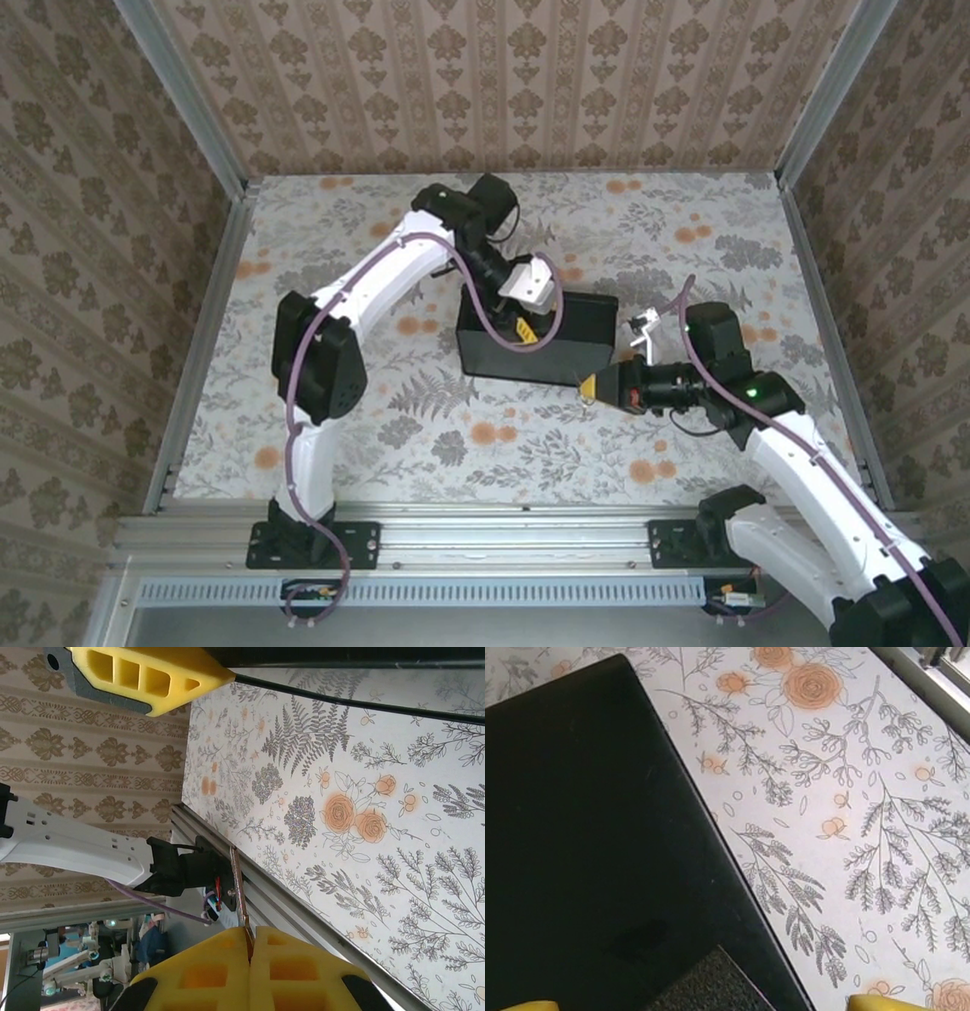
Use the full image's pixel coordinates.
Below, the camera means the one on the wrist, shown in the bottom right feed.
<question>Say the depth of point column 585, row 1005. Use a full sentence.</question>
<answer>The camera sees point column 585, row 1005 at a depth of 9.5 centimetres.</answer>
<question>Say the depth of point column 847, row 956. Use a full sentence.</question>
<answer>The camera sees point column 847, row 956 at a depth of 26.6 centimetres.</answer>
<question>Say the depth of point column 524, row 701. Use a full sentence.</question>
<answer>The camera sees point column 524, row 701 at a depth of 12.8 centimetres.</answer>
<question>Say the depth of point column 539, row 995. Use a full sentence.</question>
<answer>The camera sees point column 539, row 995 at a depth of 9.5 centimetres.</answer>
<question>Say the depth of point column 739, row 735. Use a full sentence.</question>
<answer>The camera sees point column 739, row 735 at a depth of 32.7 centimetres.</answer>
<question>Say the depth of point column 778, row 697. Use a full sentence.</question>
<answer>The camera sees point column 778, row 697 at a depth of 33.7 centimetres.</answer>
